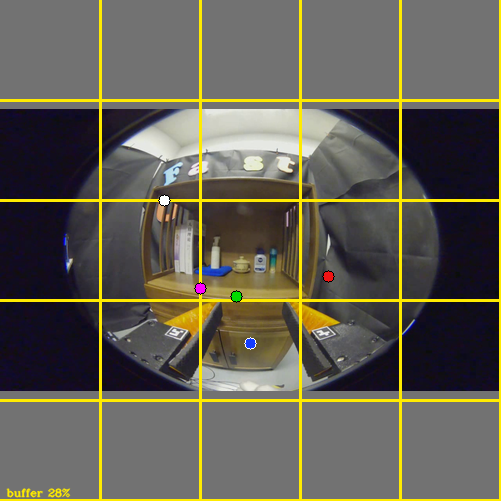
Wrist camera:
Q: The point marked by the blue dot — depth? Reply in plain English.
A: Approximately 31 centimeters.
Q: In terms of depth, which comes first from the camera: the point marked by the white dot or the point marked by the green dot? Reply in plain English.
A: The point marked by the green dot, by the look of it.
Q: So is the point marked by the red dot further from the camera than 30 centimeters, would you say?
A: yes
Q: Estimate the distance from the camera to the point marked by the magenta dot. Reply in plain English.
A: Close to 35 centimeters.
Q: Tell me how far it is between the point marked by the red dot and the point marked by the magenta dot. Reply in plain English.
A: Around 86 centimeters, point to point.
